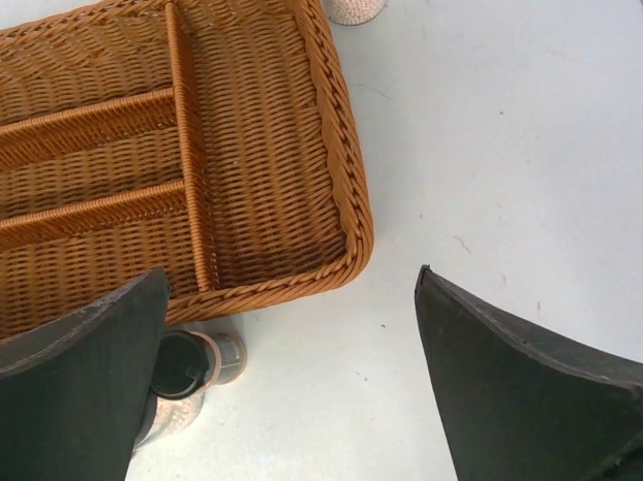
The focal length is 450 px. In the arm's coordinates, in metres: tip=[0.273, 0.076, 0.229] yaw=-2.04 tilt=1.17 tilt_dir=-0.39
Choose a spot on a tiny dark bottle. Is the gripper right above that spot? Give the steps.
Tiny dark bottle: at (193, 362)
Where the gripper would land: (338, 325)
Offset right in the image ≈ -0.079 m
Offset up in the image ≈ -0.029 m
Image right, in the arm's axes = (cos(yaw), sin(yaw)) = (cos(-2.04), sin(-2.04)) = (-0.452, -0.892)
Image up, in the arm's axes = (-sin(yaw), cos(yaw)) = (0.892, -0.452)
Move = offset right × image right + offset up × image up = -0.079 × (-0.452, -0.892) + (-0.029) × (0.892, -0.452) = (0.010, 0.084) m
Target = tip + move = (0.273, 0.076) + (0.010, 0.084) = (0.283, 0.160) m
Distance to move = √(0.010² + 0.084²) = 0.085 m
Lined up (within 0.02 m)? 0.085 ≥ 0.02, so no
